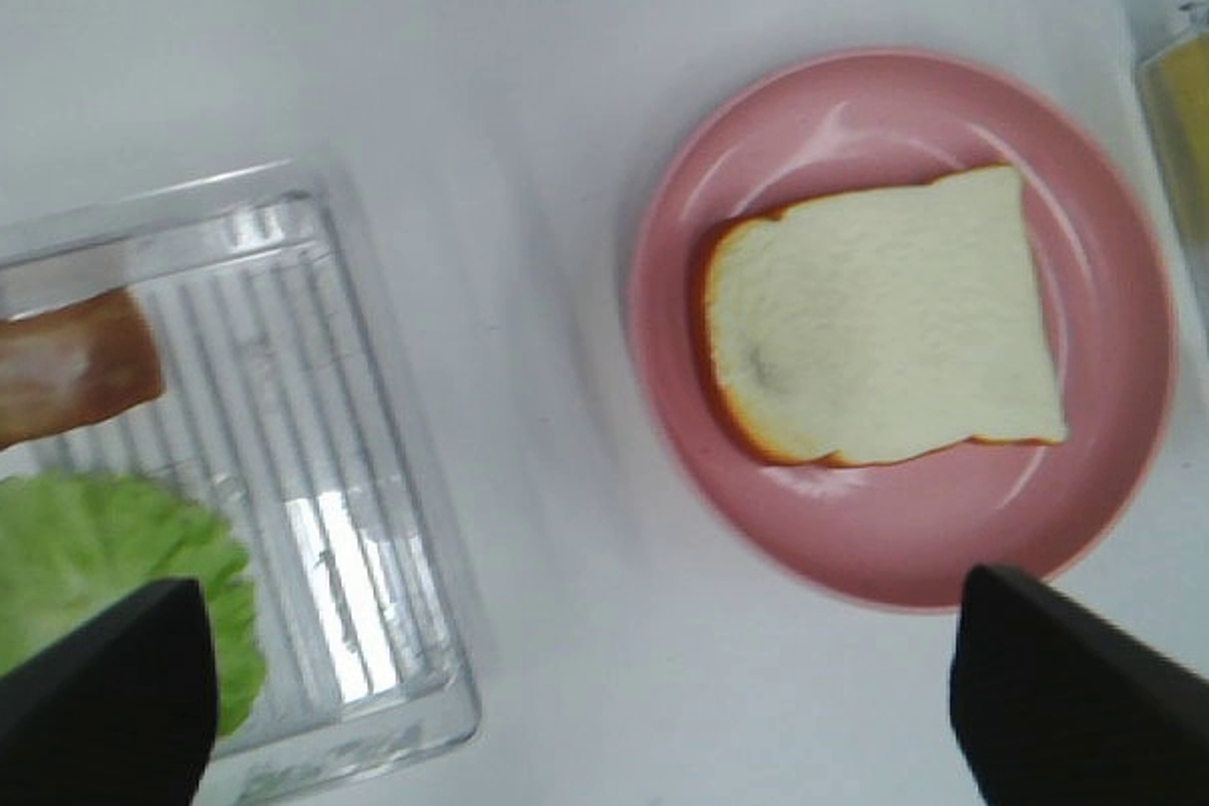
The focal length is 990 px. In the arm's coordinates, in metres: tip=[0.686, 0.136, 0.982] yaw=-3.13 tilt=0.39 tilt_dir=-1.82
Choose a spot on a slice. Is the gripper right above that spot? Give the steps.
Slice: at (870, 320)
Spot straight below the gripper: (496, 476)
Error right in the image ≈ 0.134 m
Error up in the image ≈ 0.060 m
Image right, in the arm's axes = (cos(yaw), sin(yaw)) = (cos(-3.13), sin(-3.13)) = (-1.000, -0.012)
Image up, in the arm's axes = (-sin(yaw), cos(yaw)) = (0.012, -1.000)
Move = error right * image right + error up * image up = 0.134 * (-1.000, -0.012) + 0.060 * (0.012, -1.000) = (-0.133, -0.062) m
Goal = tip + move = (0.686, 0.136) + (-0.133, -0.062) = (0.553, 0.074) m
Distance to move = sqrt((-0.133)^2 + (-0.062)^2) = 0.147 m
Lined up (within 0.02 m)? 0.147 >= 0.02, so no
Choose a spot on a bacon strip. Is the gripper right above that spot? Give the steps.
Bacon strip: at (57, 370)
Spot straight below the gripper: (496, 476)
Error right in the image ≈ -0.153 m
Error up in the image ≈ 0.036 m
Image right, in the arm's axes = (cos(yaw), sin(yaw)) = (cos(-3.13), sin(-3.13)) = (-1.000, -0.012)
Image up, in the arm's axes = (-sin(yaw), cos(yaw)) = (0.012, -1.000)
Move = error right * image right + error up * image up = -0.153 * (-1.000, -0.012) + 0.036 * (0.012, -1.000) = (0.153, -0.034) m
Goal = tip + move = (0.686, 0.136) + (0.153, -0.034) = (0.839, 0.102) m
Distance to move = sqrt(0.153^2 + (-0.034)^2) = 0.157 m
Lined up (within 0.02 m)? 0.157 >= 0.02, so no
